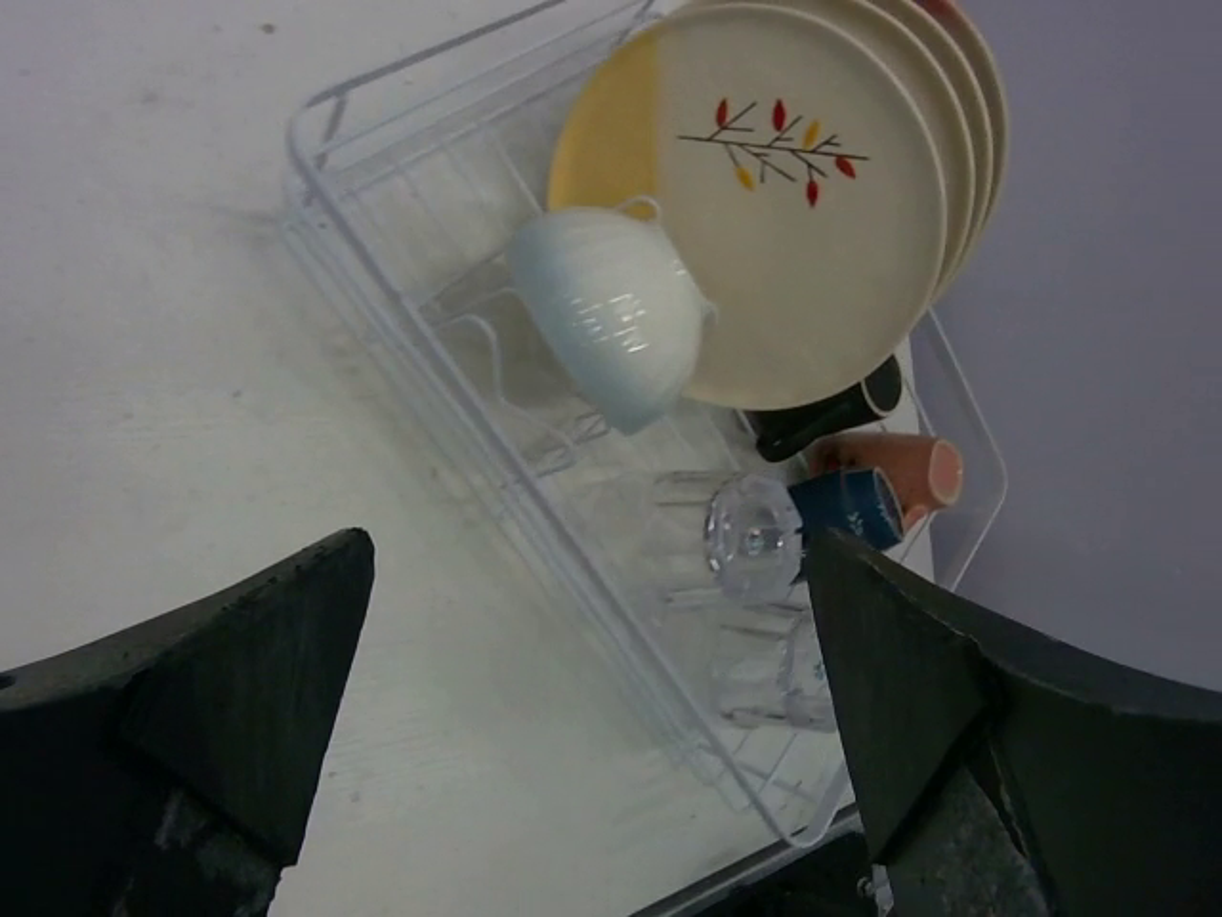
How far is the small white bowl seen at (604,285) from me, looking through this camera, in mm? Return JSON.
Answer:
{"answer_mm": 321}
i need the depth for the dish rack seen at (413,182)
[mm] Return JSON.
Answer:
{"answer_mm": 398}
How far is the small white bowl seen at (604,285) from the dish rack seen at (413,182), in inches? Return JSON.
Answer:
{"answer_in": 5.9}
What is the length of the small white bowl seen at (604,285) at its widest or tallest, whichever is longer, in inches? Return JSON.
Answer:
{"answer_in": 4.0}
